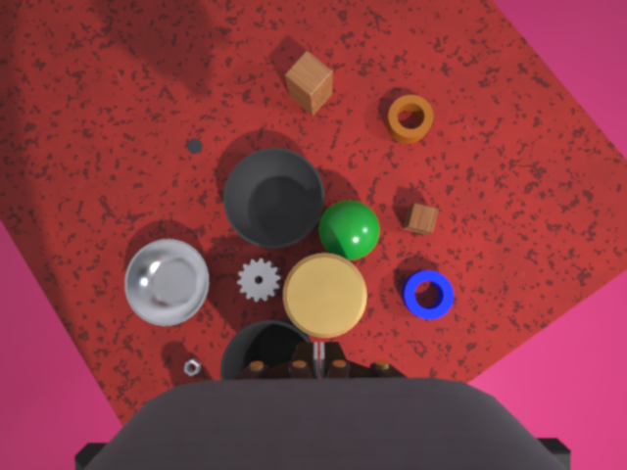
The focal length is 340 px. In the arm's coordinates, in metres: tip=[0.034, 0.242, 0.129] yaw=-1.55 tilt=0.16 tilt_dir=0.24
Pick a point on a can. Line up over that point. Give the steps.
Can: pixel (324, 295)
Going straight down, the gripper lands at: (324, 315)
Error right in the image ≈ 0.001 m
Error up in the image ≈ 0.017 m
Image right, in the arm's axes = (cos(yaw), sin(yaw)) = (cos(-1.55), sin(-1.55)) = (0.021, -1.000)
Image up, in the arm's axes = (-sin(yaw), cos(yaw)) = (1.000, 0.021)
Move = error right × image right + error up × image up = 0.001 × (0.021, -1.000) + 0.017 × (1.000, 0.021) = (0.017, -0.001) m
Target = tip + move = (0.034, 0.242) + (0.017, -0.001) = (0.051, 0.241) m
Distance to move = √(0.017² + (-0.001)²) = 0.017 m
Lined up before the move (within 0.02 m)? 0.017 < 0.02, so yes
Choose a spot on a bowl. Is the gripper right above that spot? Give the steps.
Bowl: pixel (273, 198)
Going straight down, the gripper lands at: (324, 315)
Error right in the image ≈ -0.059 m
Error up in the image ≈ 0.125 m
Image right, in the arm's axes = (cos(yaw), sin(yaw)) = (cos(-1.55), sin(-1.55)) = (0.021, -1.000)
Image up, in the arm's axes = (-sin(yaw), cos(yaw)) = (1.000, 0.021)
Move = error right × image right + error up × image up = -0.059 × (0.021, -1.000) + 0.125 × (1.000, 0.021) = (0.124, 0.062) m
Target = tip + move = (0.034, 0.242) + (0.124, 0.062) = (0.158, 0.304) m
Distance to move = √(0.124² + 0.062²) = 0.139 m
Lined up (within 0.02 m)? 0.139 ≥ 0.02, so no
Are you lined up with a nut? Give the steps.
Nut: pixel (189, 369)
Going straight down, the gripper lands at: (324, 315)
Error right in the image ≈ -0.161 m
Error up in the image ≈ -0.077 m
Image right, in the arm's axes = (cos(yaw), sin(yaw)) = (cos(-1.55), sin(-1.55)) = (0.021, -1.000)
Image up, in the arm's axes = (-sin(yaw), cos(yaw)) = (1.000, 0.021)
Move = error right × image right + error up × image up = -0.161 × (0.021, -1.000) + (-0.077) × (1.000, 0.021) = (-0.080, 0.159) m
Target = tip + move = (0.034, 0.242) + (-0.080, 0.159) = (-0.046, 0.401) m
Distance to move = √((-0.080)² + 0.159²) = 0.178 m
Lined up (within 0.02 m)? 0.178 ≥ 0.02, so no
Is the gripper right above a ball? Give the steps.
Ball: pixel (349, 229)
Going straight down, the gripper lands at: (324, 315)
Error right in the image ≈ 0.027 m
Error up in the image ≈ 0.078 m
Image right, in the arm's axes = (cos(yaw), sin(yaw)) = (cos(-1.55), sin(-1.55)) = (0.021, -1.000)
Image up, in the arm's axes = (-sin(yaw), cos(yaw)) = (1.000, 0.021)
Move = error right × image right + error up × image up = 0.027 × (0.021, -1.000) + 0.078 × (1.000, 0.021) = (0.079, -0.025) m
Target = tip + move = (0.034, 0.242) + (0.079, -0.025) = (0.113, 0.217) m
Distance to move = √(0.079² + (-0.025)²) = 0.083 m
Lined up (within 0.02 m)? 0.083 ≥ 0.02, so no
